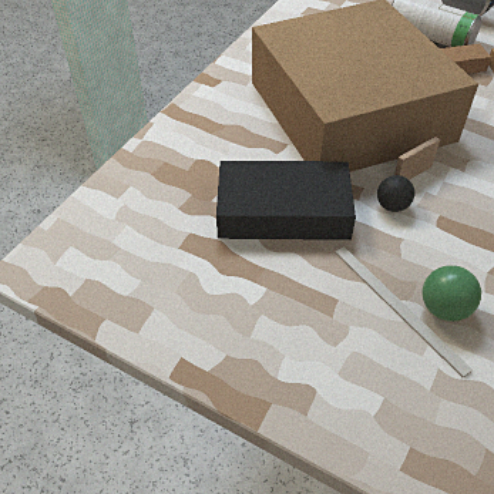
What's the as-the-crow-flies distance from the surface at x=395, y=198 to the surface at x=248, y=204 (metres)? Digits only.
0.167
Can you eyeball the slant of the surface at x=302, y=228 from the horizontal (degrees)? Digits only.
90
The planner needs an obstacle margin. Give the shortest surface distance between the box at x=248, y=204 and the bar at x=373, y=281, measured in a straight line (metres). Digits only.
0.013
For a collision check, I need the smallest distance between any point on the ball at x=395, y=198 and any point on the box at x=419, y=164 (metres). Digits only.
0.012
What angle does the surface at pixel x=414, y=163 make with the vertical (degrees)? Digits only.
1
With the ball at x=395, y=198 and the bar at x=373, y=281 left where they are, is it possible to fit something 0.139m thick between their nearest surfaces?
No
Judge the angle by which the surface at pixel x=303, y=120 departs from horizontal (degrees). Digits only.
90
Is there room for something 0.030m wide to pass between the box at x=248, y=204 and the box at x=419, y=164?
Yes
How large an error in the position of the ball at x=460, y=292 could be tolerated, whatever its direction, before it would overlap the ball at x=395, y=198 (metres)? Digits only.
0.102
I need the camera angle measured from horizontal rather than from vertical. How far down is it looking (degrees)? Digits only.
50
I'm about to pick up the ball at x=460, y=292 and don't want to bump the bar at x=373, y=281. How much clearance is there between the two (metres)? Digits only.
0.012
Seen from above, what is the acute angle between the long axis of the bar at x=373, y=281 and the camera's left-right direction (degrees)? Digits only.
56
